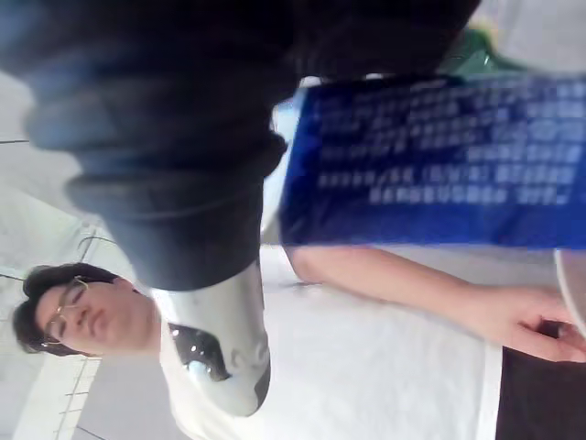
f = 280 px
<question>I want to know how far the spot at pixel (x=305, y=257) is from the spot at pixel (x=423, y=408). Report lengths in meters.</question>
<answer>0.263</answer>
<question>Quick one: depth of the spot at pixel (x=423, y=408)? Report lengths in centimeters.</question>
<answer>36.6</answer>
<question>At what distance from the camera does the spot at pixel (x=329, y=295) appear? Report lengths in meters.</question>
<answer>0.485</answer>
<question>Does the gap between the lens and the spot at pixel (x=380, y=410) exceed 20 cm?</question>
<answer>yes</answer>
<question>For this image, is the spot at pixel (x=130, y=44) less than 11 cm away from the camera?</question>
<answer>yes</answer>
